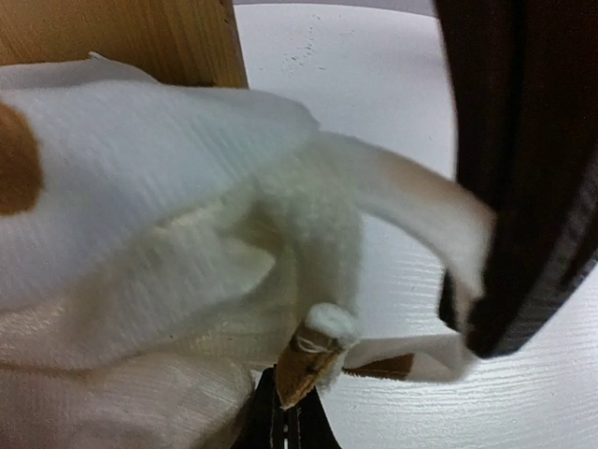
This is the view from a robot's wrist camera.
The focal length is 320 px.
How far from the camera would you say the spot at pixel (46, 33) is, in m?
0.096 m
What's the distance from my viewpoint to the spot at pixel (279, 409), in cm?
7.1 cm
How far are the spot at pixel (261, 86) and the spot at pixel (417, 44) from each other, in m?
0.191 m
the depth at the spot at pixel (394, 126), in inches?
9.3 in
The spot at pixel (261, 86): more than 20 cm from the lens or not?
yes
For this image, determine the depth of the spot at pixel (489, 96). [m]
0.038 m
